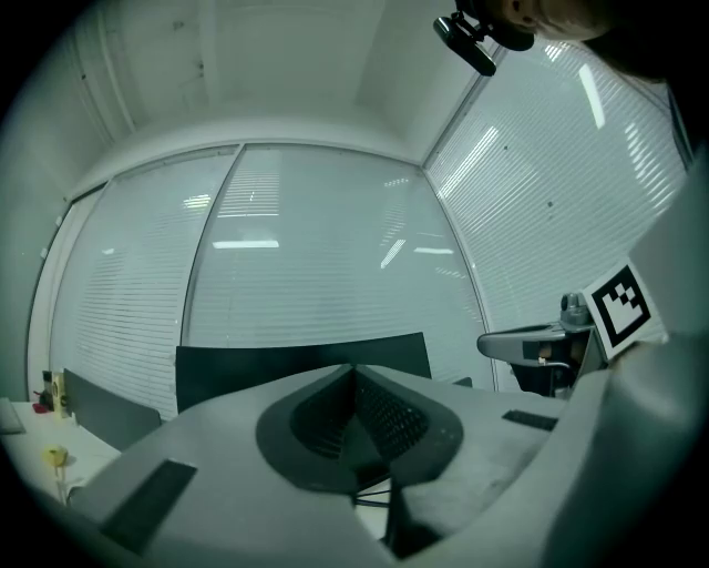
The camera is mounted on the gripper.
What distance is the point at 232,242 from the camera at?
55.3 cm from the camera.
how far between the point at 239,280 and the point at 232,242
They're about 16.9 cm apart.
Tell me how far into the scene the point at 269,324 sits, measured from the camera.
Around 49.5 cm.
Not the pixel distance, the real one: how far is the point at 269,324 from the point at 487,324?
About 95.6 cm apart.
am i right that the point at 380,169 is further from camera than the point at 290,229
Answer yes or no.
yes
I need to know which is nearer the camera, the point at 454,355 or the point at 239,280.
Looks like the point at 239,280.
